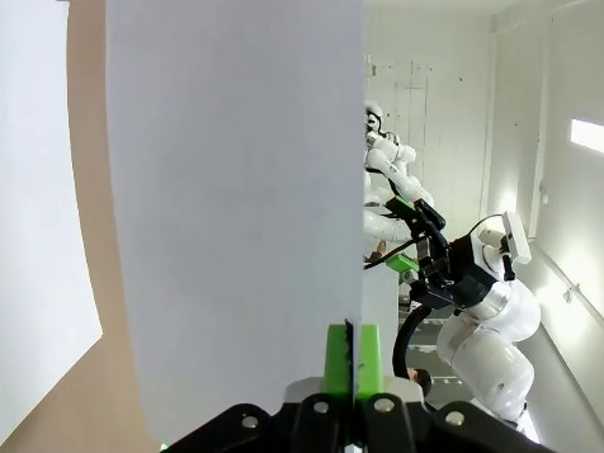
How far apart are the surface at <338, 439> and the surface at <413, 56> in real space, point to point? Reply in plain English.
Estimated: 5.01 m.
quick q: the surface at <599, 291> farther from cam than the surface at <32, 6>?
yes
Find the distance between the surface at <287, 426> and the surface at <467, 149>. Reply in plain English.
Approximately 5.10 m.
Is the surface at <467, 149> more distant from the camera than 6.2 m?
no
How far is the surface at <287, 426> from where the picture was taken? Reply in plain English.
I'd say 0.10 m.
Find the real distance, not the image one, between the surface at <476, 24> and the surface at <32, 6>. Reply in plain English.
Close to 5.01 m.
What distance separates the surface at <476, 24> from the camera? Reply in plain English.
I'd say 4.36 m.
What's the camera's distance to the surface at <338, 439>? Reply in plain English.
That's 0.09 m.
